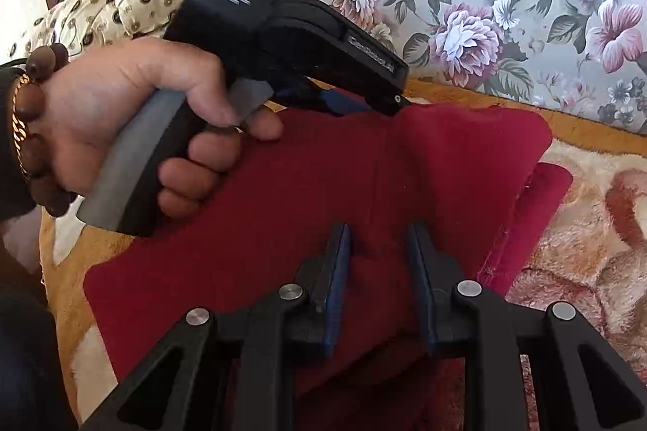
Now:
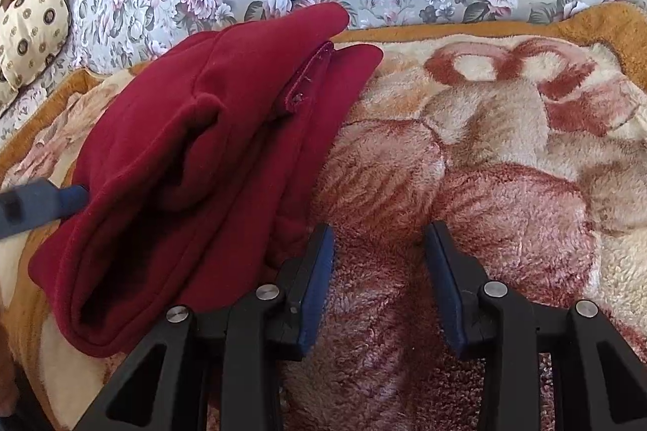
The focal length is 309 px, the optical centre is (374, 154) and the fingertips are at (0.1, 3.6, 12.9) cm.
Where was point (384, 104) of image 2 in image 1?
[562, 253]
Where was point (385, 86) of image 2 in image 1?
[566, 223]
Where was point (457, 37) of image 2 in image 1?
[635, 161]
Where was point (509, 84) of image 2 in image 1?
out of view
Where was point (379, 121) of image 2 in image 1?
[554, 278]
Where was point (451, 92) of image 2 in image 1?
[630, 257]
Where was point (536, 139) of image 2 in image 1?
out of view
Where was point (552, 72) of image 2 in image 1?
out of view
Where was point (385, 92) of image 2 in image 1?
[565, 234]
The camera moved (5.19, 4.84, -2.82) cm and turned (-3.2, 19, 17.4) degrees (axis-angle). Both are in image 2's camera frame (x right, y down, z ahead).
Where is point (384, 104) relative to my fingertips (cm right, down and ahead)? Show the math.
Match in image 1: (562, 253)
Lens distortion: large, but it has little effect on this depth
With the camera's turn undone = (562, 253) rotated by (3.2, -19, -17.4) degrees = (456, 185)
Parallax in y = 185 − 104 = 81 px
Pixels from centre = 185 − 154 = 31 px
Depth = (focal length × move down − pixels from centre × move ahead) / parallax = (309 × 4.84 − 31 × (-2.82)) / 81 = (1495.56 − (-87.42)) / 81 = 1582.98 / 81 = 19.5 cm
Right of the camera = (x − centre x) × depth / focal length = (384 − 374) × 19.5 / 309 = 0.6 cm
Down from the camera = (y − centre y) × depth / focal length = (104 − 154) × 19.5 / 309 = -3.2 cm
From the fingertips = (right, down, depth) − fingertips = (0.6, -3.2, 19.5) − (0.1, 3.6, 12.9) = (0.5, -6.8, 6.6) cm
Would closing now pinch that exact spot? no
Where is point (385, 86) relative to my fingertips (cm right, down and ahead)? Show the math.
Match in image 1: (566, 223)
Lens distortion: large, but it has little effect on this depth
With the camera's turn undone = (566, 223) rotated by (3.2, -19, -17.4) degrees = (452, 159)
Parallax in y = 159 − 86 = 73 px
Pixels from centre = 159 − 154 = 5 px
Depth = (focal length × move down − pixels from centre × move ahead) / parallax = (309 × 4.84 − 5 × (-2.82)) / 73 = (1495.56 − (-14.1)) / 73 = 1509.66 / 73 = 20.7 cm
Right of the camera = (x − centre x) × depth / focal length = (385 − 374) × 20.7 / 309 = 0.7 cm
Down from the camera = (y − centre y) × depth / focal length = (86 − 154) × 20.7 / 309 = -4.6 cm
From the fingertips = (right, down, depth) − fingertips = (0.7, -4.6, 20.7) − (0.1, 3.6, 12.9) = (0.6, -8.2, 7.8) cm
Would closing now pinch that exact spot? no
